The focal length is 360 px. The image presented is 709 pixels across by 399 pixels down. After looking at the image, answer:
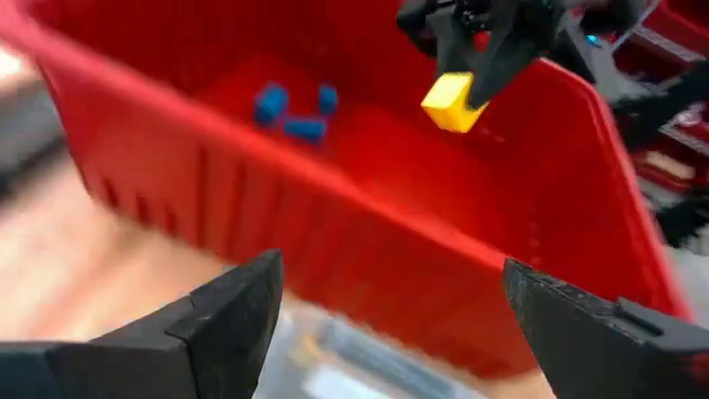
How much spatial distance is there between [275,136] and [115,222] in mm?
236

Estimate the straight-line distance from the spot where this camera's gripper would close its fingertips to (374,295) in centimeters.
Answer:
24.1

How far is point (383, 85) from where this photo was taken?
623 millimetres

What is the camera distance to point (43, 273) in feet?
1.06

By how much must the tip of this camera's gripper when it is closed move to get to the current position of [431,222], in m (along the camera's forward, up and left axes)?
(0.147, 0.005, -0.043)

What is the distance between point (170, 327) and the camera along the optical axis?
0.06 meters

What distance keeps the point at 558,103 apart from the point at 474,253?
421mm

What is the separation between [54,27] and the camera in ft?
0.91

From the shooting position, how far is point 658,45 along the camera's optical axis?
1717 millimetres

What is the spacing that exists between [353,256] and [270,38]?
478mm

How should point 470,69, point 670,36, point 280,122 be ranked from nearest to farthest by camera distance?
1. point 470,69
2. point 280,122
3. point 670,36

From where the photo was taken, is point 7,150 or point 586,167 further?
point 586,167

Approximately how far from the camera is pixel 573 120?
0.54 metres

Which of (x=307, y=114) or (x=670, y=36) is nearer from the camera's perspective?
(x=307, y=114)

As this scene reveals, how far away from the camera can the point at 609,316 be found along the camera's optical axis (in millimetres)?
68

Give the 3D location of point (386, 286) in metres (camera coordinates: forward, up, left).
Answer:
(0.323, -0.075, -0.026)

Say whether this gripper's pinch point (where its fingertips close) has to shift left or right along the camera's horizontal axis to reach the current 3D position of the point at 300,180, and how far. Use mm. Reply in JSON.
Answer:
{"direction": "left", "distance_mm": 48}

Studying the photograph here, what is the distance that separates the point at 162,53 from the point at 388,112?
0.37m

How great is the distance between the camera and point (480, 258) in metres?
0.25

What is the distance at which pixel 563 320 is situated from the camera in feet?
0.26

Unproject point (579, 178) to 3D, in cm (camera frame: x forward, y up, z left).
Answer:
(47.0, 3.1, -29.3)

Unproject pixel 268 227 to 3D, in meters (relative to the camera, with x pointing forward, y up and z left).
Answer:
(0.313, -0.022, 0.078)

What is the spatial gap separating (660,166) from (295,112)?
2203 mm

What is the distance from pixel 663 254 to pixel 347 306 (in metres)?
0.31

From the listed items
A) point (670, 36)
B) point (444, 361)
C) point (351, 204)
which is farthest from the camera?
point (670, 36)

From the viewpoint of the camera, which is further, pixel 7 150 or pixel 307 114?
pixel 307 114

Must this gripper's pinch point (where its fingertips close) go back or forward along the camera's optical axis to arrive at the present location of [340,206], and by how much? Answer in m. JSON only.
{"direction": "forward", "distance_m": 0.143}
